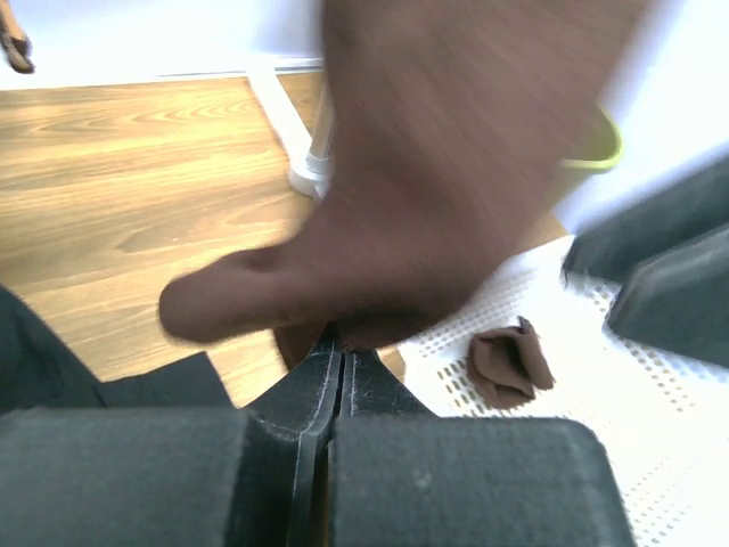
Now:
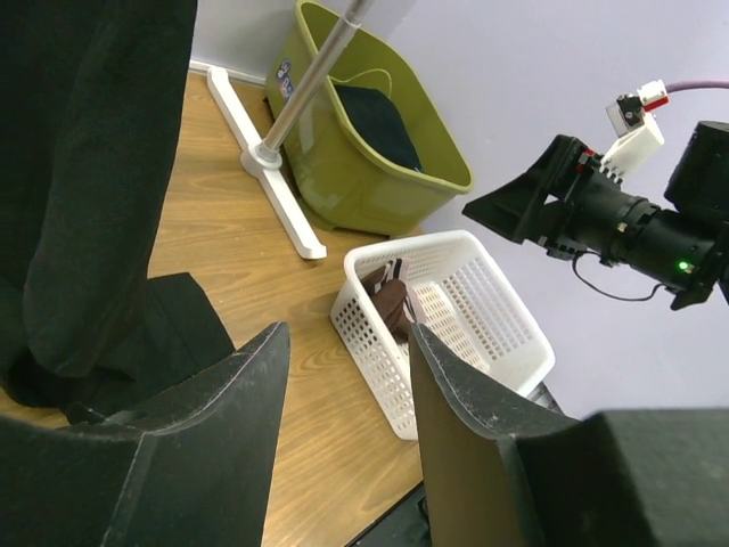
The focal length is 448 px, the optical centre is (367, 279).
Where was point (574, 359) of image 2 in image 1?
out of view
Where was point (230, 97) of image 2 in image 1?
[275, 98]
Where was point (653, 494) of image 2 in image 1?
on the gripper
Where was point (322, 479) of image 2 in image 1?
out of view
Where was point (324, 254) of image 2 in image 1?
hidden
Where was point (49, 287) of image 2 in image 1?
out of view
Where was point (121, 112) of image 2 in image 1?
out of view
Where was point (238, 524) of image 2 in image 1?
on the gripper
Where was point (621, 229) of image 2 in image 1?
out of view
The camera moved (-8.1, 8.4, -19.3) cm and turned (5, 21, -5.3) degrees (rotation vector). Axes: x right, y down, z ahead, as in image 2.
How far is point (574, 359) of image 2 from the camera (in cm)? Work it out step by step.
In image 1: out of view, so can't triangulate
Depth by eye ≈ 79.0 cm
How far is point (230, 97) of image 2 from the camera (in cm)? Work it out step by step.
In image 1: (275, 98)
Lens distortion: small
With the camera's turn undone = (275, 98) rotated by (-5, -21, 5.3) degrees = (107, 102)
Shift in x = 107 − 230 = -123 px
Pixels from centre = 107 − 367 = -260 px
Depth = (focal length × move right − pixels from centre × move ahead) / shift = (448 × (-8.1) − (-260) × (-19.3)) / (-123) = (-3628.8 − 5018) / (-123) = -8646.8 / (-123) = 70.3 cm
